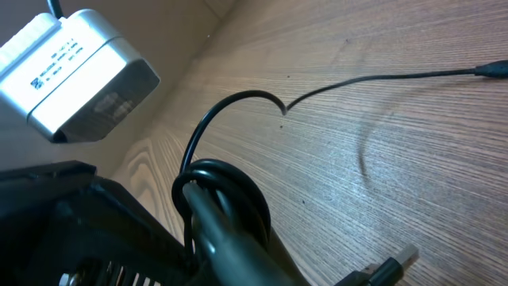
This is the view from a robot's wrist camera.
Q1. How should I move — left/right, up/down — so the gripper aims at the small white box at (75, 75)? (Unit: cm) Round it. Don't use digits.
A1. six centimetres to the left; six centimetres up

Q2. Approach-axis distance from fingertips to the small white box at (75, 75), please. (Unit: cm) Round it. Don't use digits.
A2. two centimetres

Q3. Distance between end-effector fingertips and the coil at (230, 187)? (Unit: cm) Round it. Don't use digits.
A3. two centimetres

